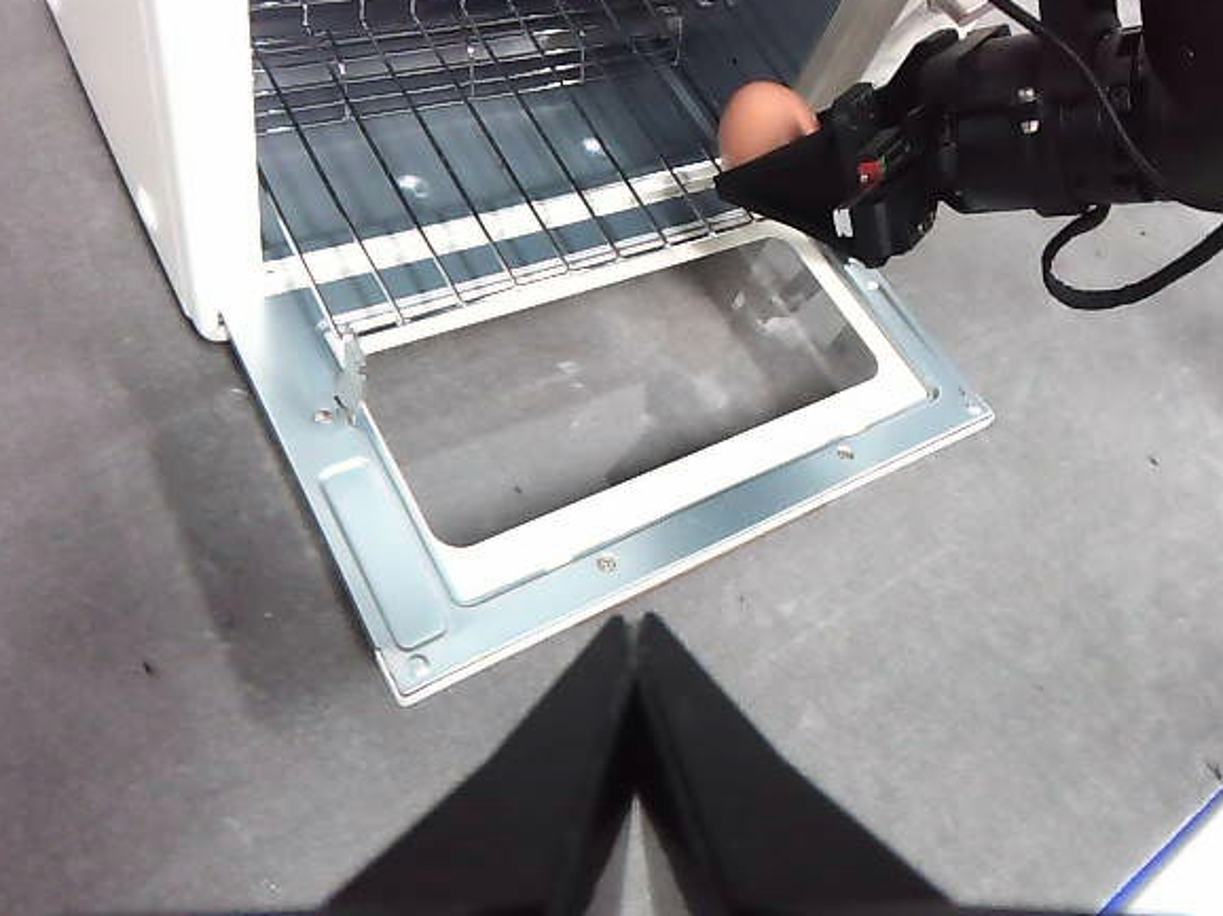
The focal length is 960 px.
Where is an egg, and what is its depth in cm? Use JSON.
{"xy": [767, 119], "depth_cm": 42.2}
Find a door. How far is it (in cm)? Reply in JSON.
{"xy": [642, 538], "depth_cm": 37.0}
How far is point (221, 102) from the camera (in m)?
0.28
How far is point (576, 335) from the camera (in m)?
0.45
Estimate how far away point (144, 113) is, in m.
0.30
